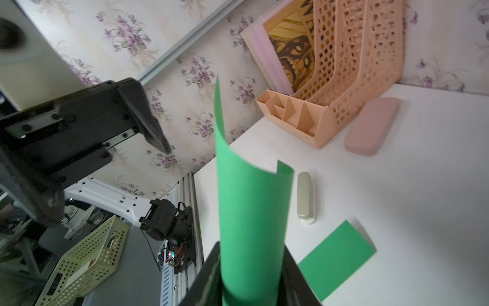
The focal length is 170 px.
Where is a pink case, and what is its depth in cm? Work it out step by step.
Pixel: (370, 127)
Edge pixels: (357, 154), (385, 97)
Span in the image = √((385 - 357)² + (154 - 97)²) = 64 px
True span ≈ 16.2 cm
Distance from the camera = focal length · true span / span in the image = 170 · 16.2 / 64 = 43.0 cm
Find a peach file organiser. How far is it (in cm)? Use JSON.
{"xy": [344, 66], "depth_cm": 50.9}
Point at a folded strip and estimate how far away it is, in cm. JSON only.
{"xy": [336, 254], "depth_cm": 30.0}
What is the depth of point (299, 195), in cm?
37.9
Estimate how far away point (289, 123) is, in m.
0.560
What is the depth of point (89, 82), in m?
0.562
